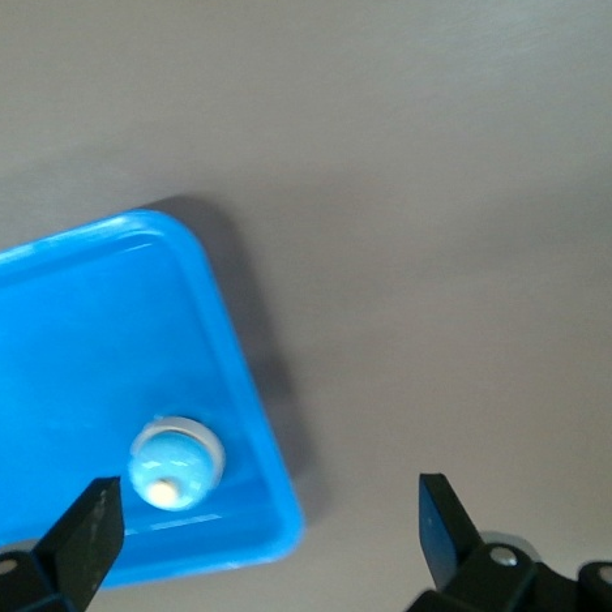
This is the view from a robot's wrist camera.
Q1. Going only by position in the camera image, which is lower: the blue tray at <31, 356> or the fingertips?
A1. the fingertips

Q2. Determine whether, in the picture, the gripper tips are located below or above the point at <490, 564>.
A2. above

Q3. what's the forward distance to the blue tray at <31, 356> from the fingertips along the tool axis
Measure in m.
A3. 0.193

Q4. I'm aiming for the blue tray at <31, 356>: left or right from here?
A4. left

